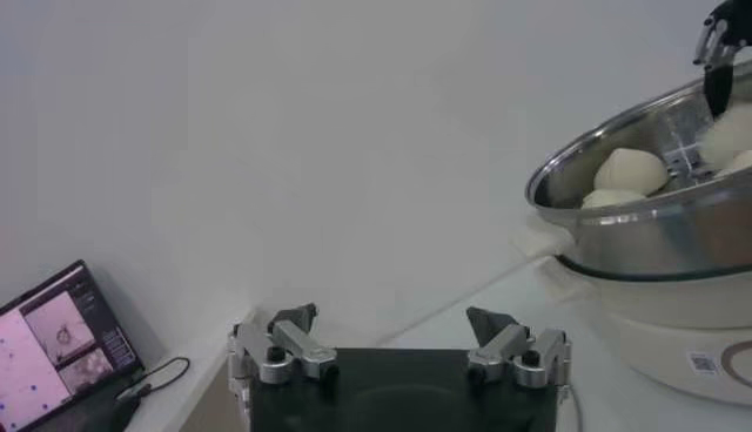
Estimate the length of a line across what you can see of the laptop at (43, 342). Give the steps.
True size ≈ 24.0 cm
Edge pixels: (19, 297), (76, 402)
Size in the image = √((76 - 19)² + (402 - 297)²) = 119 px
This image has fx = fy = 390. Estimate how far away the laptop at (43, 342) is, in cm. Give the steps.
Distance = focal length × true size / size in the image = 390 × 24.0 / 119 = 78.7 cm
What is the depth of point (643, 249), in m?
0.313
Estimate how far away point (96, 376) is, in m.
0.767
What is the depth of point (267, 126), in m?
0.695
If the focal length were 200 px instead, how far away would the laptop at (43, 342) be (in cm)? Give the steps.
Distance = focal length × true size / size in the image = 200 × 24.0 / 119 = 40.3 cm
